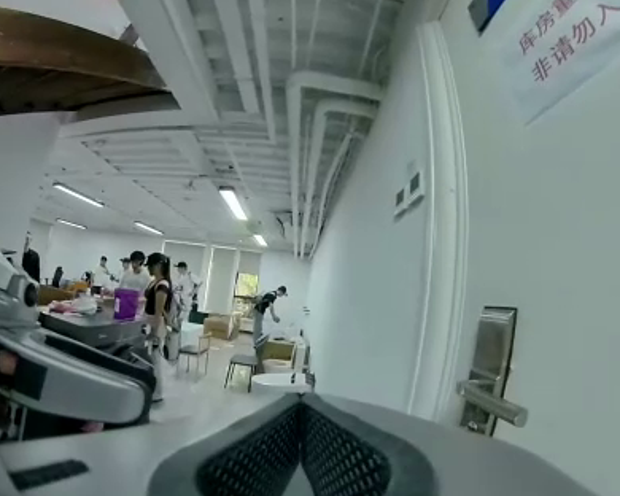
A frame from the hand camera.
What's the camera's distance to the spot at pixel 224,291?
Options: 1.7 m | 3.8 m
3.8 m
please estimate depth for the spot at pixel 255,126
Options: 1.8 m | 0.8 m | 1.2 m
1.8 m
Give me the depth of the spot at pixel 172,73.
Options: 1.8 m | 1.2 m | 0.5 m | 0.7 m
1.2 m
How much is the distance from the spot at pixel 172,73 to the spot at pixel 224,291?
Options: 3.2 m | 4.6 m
3.2 m
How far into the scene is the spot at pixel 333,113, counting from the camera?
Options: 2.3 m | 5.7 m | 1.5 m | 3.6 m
1.5 m
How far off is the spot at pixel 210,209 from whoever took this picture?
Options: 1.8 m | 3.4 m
3.4 m
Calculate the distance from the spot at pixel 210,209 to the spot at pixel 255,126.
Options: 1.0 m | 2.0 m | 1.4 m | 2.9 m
2.0 m
